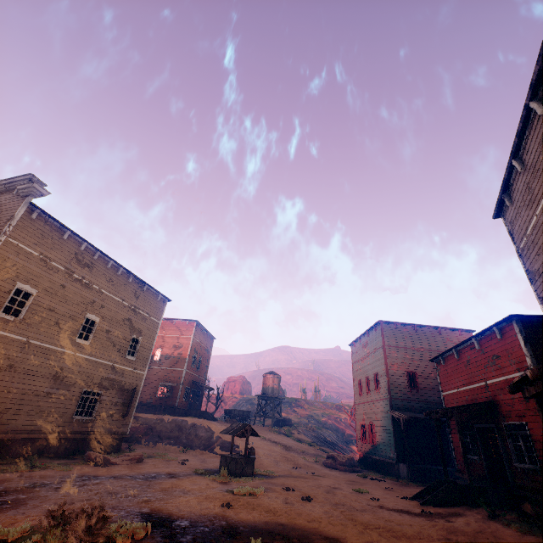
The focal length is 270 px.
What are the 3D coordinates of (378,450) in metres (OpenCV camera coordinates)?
(8.51, 14.15, 21.52)

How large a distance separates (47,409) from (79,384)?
1814 millimetres

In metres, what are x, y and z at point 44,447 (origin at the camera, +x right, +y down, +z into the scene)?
(-11.56, 8.97, 13.83)

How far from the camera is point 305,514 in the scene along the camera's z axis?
28.0 ft

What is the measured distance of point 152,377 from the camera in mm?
32469

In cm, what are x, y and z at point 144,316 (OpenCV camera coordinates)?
(-975, 342, 2086)

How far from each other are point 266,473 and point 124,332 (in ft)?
42.1

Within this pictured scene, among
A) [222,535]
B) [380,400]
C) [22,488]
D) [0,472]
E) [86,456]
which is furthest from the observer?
[380,400]

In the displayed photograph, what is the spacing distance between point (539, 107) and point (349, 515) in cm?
1360

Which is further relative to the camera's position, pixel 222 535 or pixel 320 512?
pixel 320 512

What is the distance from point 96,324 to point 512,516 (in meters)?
21.3

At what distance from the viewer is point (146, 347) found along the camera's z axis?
20.8m

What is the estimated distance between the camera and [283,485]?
12.2 metres

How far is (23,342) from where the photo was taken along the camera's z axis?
1315 cm

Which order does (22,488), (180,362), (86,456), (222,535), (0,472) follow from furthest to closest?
(180,362), (86,456), (0,472), (22,488), (222,535)

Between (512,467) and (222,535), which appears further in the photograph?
(512,467)

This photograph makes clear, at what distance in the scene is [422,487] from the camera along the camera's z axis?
15.5 meters

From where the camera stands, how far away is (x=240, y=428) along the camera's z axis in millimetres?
15094

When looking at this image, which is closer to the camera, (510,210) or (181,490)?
(181,490)

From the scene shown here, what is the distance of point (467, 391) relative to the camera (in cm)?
1438

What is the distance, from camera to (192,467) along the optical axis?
14922 millimetres

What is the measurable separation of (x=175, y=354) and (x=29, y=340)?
21358 millimetres

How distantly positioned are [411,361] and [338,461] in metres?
9.73
